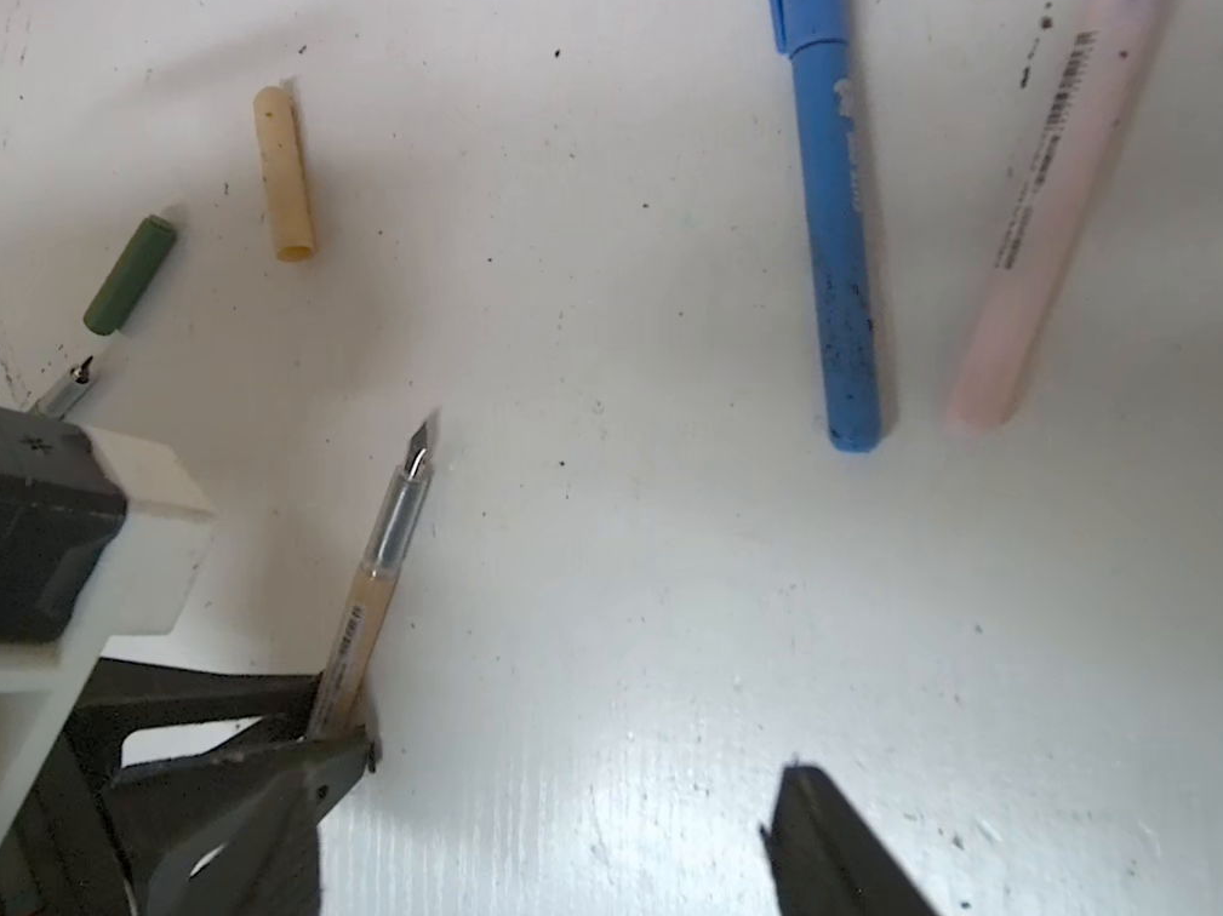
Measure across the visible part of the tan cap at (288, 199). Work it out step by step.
Real size ≈ 6.1 cm
Edges: (272, 85), (297, 262)
Apparent size = √((297 - 272)² + (262 - 85)²) = 179 px
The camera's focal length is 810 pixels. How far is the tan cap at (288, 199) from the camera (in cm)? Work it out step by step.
Depth = focal length · real size / apparent size = 810 · 6.1 / 179 = 27.6 cm
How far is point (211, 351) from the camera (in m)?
0.306
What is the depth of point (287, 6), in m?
0.295
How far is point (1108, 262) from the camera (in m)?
0.149
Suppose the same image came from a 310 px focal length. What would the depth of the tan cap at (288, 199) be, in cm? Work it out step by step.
Depth = focal length · real size / apparent size = 310 · 6.1 / 179 = 10.6 cm
